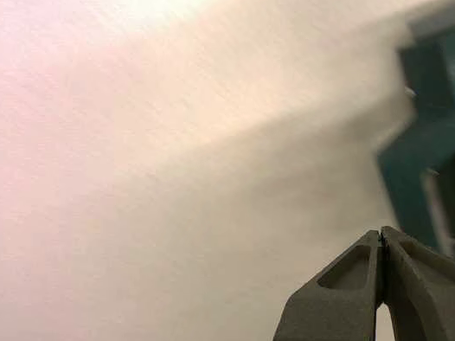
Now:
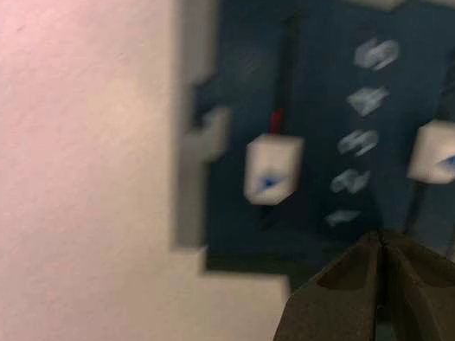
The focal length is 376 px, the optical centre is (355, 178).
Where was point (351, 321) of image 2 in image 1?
on the gripper
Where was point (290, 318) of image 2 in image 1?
on the gripper
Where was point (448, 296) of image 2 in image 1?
on the gripper
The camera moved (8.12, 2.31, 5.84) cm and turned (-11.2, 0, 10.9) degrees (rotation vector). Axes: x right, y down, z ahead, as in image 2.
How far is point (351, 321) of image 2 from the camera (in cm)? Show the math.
In image 1: it moves with the camera, so can't triangulate
Depth by eye ≈ 7.4 cm
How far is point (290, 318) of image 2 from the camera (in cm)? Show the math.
In image 1: it moves with the camera, so can't triangulate
Depth by eye ≈ 7.5 cm
